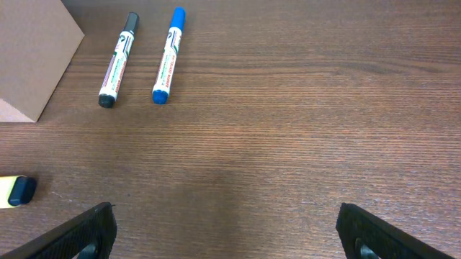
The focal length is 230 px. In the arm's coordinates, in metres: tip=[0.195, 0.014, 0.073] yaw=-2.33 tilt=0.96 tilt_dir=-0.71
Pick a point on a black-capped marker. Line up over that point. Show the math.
Black-capped marker: at (18, 185)
Where the gripper would land: (236, 236)
Error right in the image ≈ -0.174 m
Error up in the image ≈ 0.036 m
Image right, in the arm's axes = (cos(yaw), sin(yaw)) = (cos(-2.33), sin(-2.33)) = (-0.688, -0.725)
Image up, in the arm's axes = (-sin(yaw), cos(yaw)) = (0.725, -0.688)
Move = error right × image right + error up × image up = -0.174 × (-0.688, -0.725) + 0.036 × (0.725, -0.688) = (0.146, 0.101) m
New position = tip + move = (0.195, 0.014) + (0.146, 0.101) = (0.341, 0.115) m
Distance to move = √(0.146² + 0.101²) = 0.178 m
Lined up already (within 0.02 m)? 0.178 ≥ 0.02, so no
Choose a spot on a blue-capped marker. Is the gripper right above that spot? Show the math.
Blue-capped marker: at (160, 91)
Where the gripper would land: (236, 236)
Error right in the image ≈ -0.070 m
Error up in the image ≈ 0.126 m
Image right, in the arm's axes = (cos(yaw), sin(yaw)) = (cos(-2.33), sin(-2.33)) = (-0.688, -0.725)
Image up, in the arm's axes = (-sin(yaw), cos(yaw)) = (0.725, -0.688)
Move = error right × image right + error up × image up = -0.070 × (-0.688, -0.725) + 0.126 × (0.725, -0.688) = (0.140, -0.036) m
New position = tip + move = (0.195, 0.014) + (0.140, -0.036) = (0.335, -0.022) m
Distance to move = √(0.140² + (-0.036)²) = 0.145 m
Lined up (within 0.02 m)? 0.145 ≥ 0.02, so no
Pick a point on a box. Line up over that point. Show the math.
Box: at (42, 34)
Where the gripper would land: (236, 236)
Error right in the image ≈ -0.193 m
Error up in the image ≈ 0.182 m
Image right, in the arm's axes = (cos(yaw), sin(yaw)) = (cos(-2.33), sin(-2.33)) = (-0.688, -0.725)
Image up, in the arm's axes = (-sin(yaw), cos(yaw)) = (0.725, -0.688)
Move = error right × image right + error up × image up = -0.193 × (-0.688, -0.725) + 0.182 × (0.725, -0.688) = (0.265, 0.015) m
New position = tip + move = (0.195, 0.014) + (0.265, 0.015) = (0.460, 0.029) m
Distance to move = √(0.265² + 0.015²) = 0.265 m
Lined up already (within 0.02 m)? 0.265 ≥ 0.02, so no
